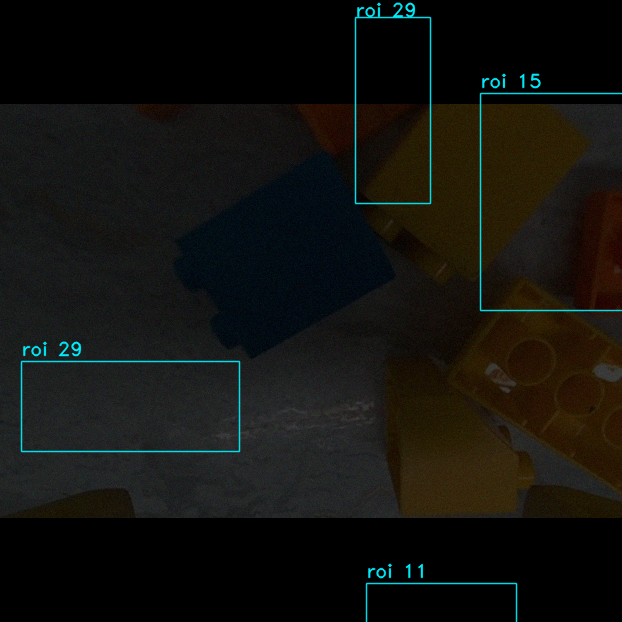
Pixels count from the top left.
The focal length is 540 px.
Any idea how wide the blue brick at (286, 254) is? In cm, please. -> about 3.8 centimetres
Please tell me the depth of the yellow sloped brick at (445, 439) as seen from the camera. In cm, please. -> about 12.6 centimetres
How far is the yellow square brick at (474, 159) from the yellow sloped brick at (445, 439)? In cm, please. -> about 6.4 centimetres
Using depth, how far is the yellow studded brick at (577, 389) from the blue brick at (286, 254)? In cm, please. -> about 8.3 centimetres
